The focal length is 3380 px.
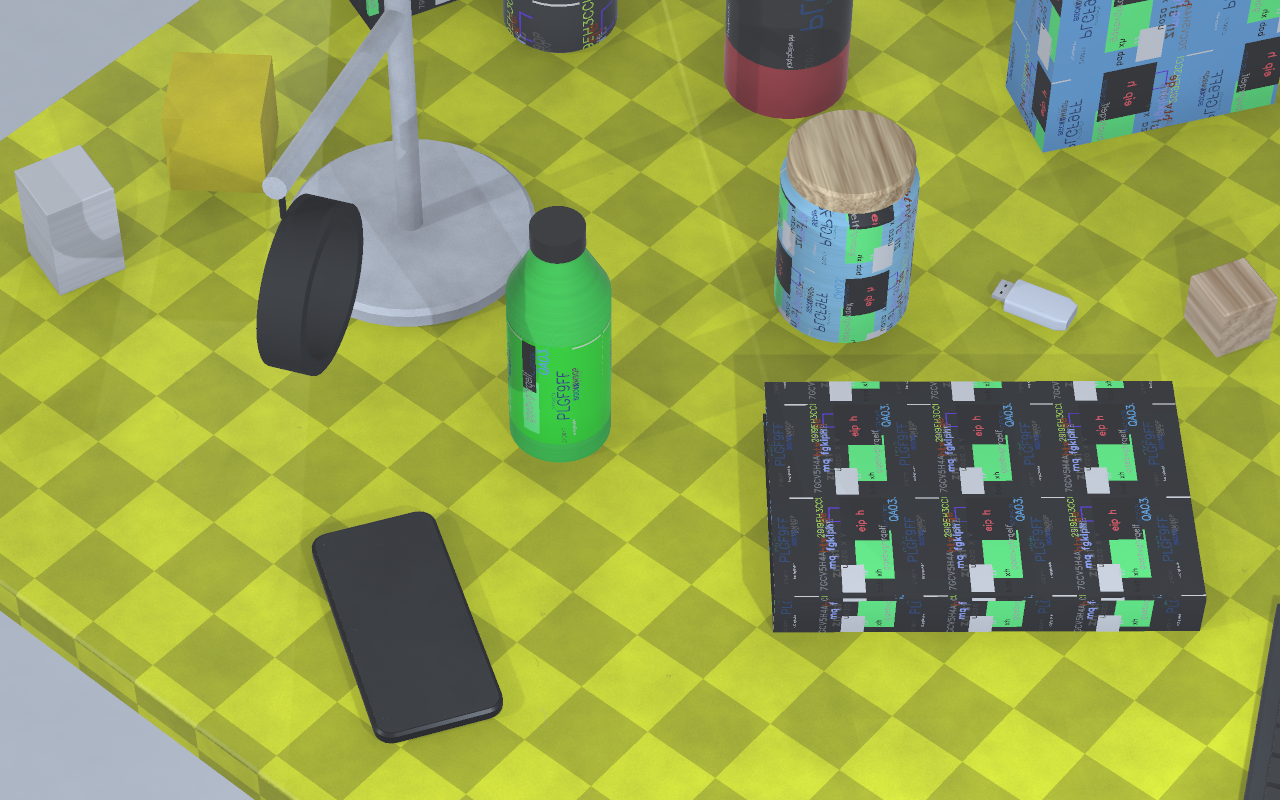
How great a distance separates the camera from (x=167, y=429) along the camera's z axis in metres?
1.877

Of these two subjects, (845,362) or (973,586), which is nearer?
(973,586)

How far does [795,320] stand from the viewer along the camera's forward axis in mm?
1920

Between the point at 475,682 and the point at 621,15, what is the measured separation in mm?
535

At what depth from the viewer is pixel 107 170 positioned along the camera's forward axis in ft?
6.610

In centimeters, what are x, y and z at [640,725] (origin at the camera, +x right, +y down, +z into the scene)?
(0.0, 16.8, 174.2)

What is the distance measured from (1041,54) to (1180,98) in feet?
0.323

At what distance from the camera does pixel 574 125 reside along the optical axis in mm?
2044

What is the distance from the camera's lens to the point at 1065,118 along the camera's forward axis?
2015mm

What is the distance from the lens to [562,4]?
2.051 meters

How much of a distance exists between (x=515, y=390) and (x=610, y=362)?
0.054m

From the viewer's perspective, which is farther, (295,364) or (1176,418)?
(1176,418)

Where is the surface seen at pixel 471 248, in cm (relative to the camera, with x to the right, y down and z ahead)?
(-9.7, -8.8, 195.4)

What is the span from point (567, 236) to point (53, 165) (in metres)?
0.341

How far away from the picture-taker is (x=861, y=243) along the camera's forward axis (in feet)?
6.097

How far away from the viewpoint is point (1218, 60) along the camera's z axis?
6.621 ft

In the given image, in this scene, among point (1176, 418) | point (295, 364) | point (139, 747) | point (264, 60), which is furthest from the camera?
point (139, 747)
